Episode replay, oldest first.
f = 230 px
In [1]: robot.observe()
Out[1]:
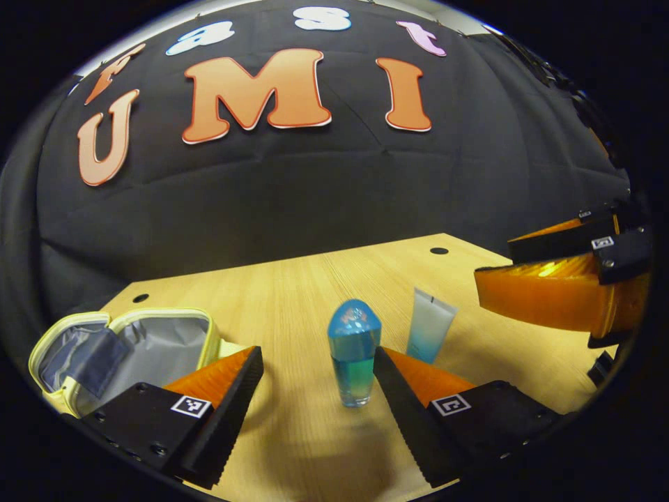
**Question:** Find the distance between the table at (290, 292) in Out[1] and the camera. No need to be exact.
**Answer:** 465 millimeters

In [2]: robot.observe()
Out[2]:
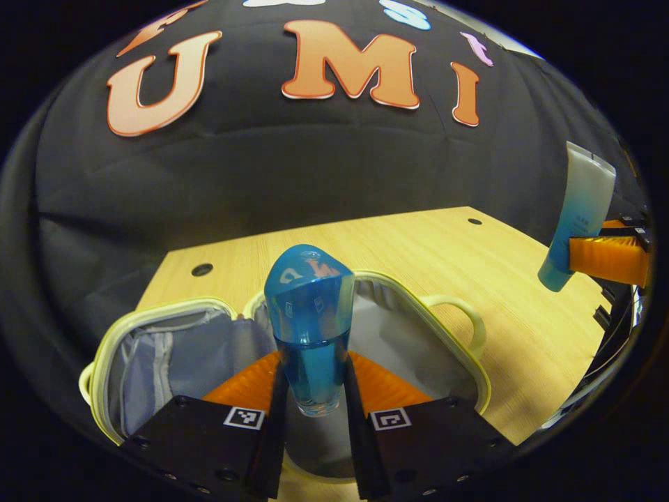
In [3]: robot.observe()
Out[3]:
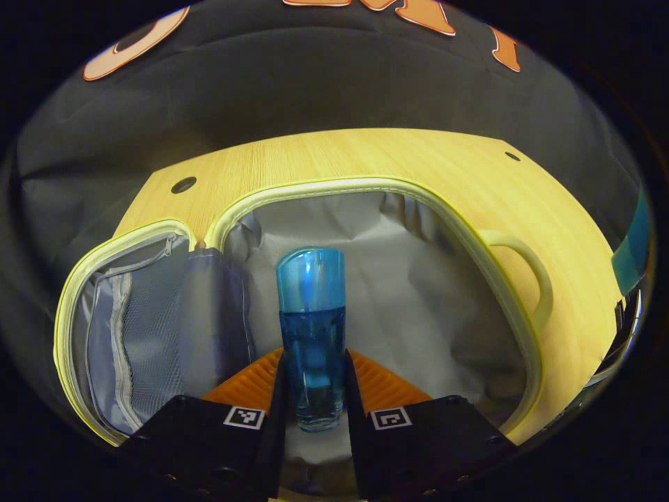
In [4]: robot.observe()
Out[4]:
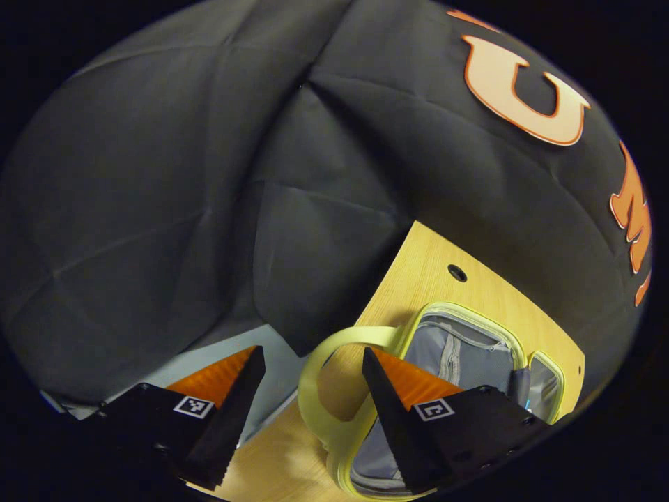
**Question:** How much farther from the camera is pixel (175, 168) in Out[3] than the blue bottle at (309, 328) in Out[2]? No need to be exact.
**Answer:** 325 millimeters

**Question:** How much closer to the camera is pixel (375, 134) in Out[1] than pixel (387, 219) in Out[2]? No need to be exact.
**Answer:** 162 millimeters

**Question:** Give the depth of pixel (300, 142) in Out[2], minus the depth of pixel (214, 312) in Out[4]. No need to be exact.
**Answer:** -211 millimeters

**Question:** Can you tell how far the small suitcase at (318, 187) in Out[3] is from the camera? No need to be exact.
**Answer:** 217 millimeters

